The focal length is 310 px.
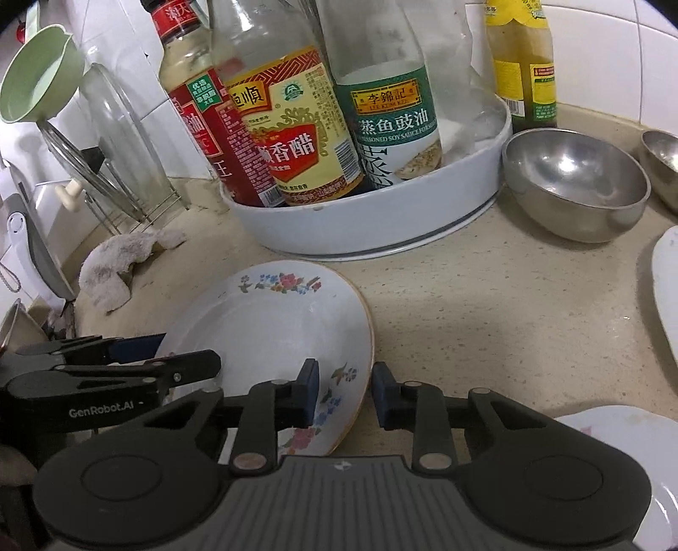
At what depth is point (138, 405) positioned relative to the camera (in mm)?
114

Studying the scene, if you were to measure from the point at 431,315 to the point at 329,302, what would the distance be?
0.202 ft

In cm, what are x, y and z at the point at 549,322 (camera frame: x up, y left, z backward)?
(-1.7, -12.0, -15.3)

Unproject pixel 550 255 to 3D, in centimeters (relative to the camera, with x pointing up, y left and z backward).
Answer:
(2.6, -14.4, -18.1)

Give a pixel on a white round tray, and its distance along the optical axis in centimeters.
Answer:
[373, 225], 20.2 centimeters

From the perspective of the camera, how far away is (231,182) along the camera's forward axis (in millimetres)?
230

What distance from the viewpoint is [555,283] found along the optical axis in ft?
0.547

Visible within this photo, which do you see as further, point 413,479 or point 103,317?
point 103,317

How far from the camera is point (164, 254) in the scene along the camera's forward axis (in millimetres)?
366

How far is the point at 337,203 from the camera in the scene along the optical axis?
18.9 cm

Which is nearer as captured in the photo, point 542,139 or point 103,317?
point 542,139

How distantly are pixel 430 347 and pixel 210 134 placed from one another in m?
0.205

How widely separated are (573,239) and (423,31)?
19.2cm

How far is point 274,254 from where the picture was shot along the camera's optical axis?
0.904 feet

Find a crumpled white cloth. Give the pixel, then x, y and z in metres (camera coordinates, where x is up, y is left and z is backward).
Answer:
(119, 263), at (0.038, 0.275, -0.323)

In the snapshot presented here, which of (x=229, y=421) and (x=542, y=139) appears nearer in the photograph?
(x=229, y=421)

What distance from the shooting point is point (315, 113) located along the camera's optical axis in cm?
16.4

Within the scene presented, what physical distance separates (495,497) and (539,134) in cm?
25.9

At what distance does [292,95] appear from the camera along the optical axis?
15.2cm
